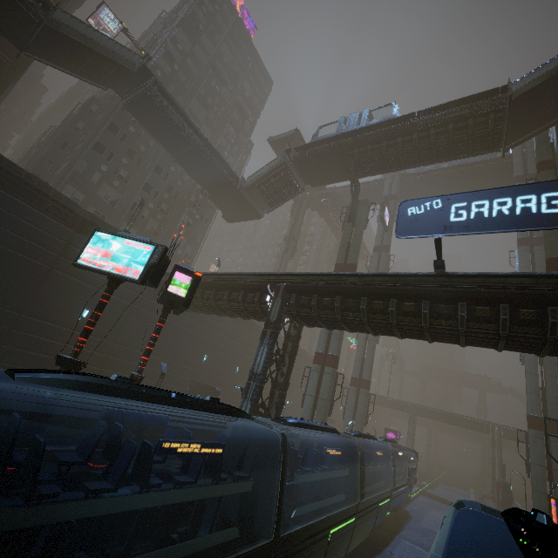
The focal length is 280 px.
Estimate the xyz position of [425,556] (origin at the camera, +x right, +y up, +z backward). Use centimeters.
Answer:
(991, -1872, -1881)

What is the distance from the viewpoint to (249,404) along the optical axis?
1460cm

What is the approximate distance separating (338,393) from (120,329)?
47857 mm

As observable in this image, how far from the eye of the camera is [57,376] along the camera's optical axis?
4.67m

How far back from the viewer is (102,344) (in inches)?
808

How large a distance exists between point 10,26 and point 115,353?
77.7 ft

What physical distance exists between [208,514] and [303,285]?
34.5 ft

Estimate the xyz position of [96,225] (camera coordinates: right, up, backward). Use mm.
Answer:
(-13411, 3937, -20484)

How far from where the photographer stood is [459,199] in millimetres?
11078

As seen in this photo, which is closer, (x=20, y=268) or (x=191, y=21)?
(x=20, y=268)

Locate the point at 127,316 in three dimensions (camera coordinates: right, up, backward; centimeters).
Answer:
(-1206, -296, -2225)

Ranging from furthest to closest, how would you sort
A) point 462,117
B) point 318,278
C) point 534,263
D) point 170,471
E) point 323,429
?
point 534,263
point 462,117
point 318,278
point 323,429
point 170,471

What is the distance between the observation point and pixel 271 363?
55.7ft

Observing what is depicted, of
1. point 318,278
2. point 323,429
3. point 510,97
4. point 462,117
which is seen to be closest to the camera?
point 323,429

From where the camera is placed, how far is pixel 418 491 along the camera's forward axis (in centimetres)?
4069

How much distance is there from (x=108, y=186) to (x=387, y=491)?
38.5 meters

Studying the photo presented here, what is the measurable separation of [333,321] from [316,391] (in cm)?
1031

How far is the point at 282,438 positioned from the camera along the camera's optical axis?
936 centimetres

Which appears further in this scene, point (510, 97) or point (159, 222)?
point (159, 222)

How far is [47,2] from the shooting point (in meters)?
17.8

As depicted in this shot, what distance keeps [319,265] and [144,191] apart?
50.1m

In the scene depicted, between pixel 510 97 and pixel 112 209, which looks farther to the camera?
pixel 112 209

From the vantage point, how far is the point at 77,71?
76.0ft
